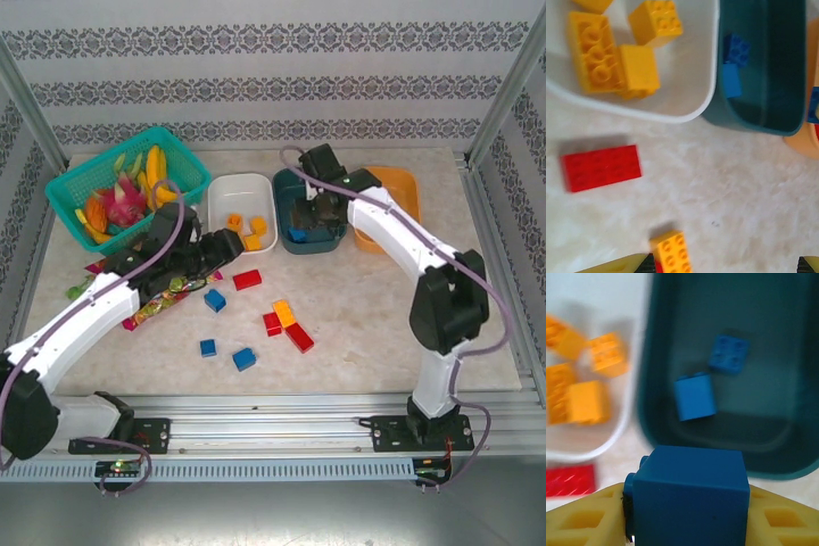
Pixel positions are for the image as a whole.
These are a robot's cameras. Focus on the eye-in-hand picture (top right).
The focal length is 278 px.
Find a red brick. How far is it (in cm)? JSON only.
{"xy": [601, 167], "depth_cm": 23.6}
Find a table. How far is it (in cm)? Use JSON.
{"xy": [751, 193], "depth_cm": 39.9}
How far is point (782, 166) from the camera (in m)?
0.454
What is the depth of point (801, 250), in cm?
48.7
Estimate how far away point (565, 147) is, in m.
0.234
